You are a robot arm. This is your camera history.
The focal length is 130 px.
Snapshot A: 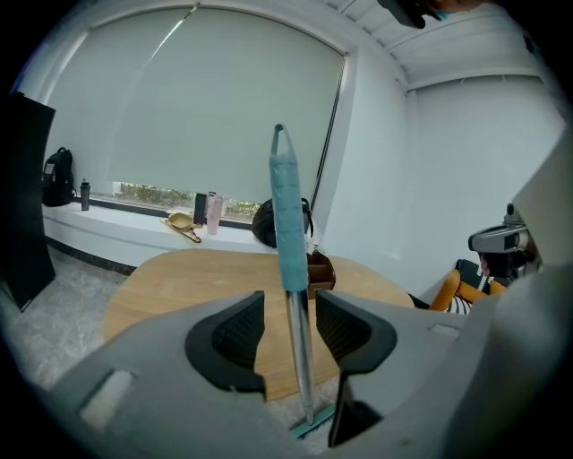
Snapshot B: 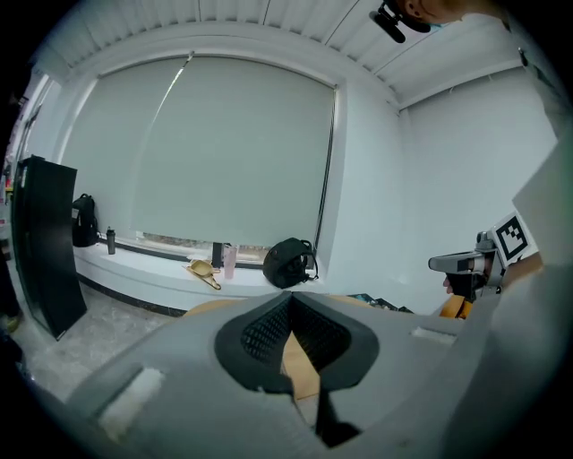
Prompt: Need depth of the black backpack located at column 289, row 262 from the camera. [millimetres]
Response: About 927 millimetres

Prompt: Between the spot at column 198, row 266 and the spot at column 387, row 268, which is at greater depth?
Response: The spot at column 387, row 268

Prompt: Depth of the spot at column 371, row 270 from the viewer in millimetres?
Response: About 1264 millimetres

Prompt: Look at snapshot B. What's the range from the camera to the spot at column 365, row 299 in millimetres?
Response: About 1079 millimetres

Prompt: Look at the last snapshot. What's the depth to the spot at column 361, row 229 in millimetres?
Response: About 1159 millimetres

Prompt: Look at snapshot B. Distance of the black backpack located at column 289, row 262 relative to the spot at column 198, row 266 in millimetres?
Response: About 708 millimetres

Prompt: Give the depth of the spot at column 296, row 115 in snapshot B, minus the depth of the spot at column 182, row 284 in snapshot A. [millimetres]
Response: 802 millimetres

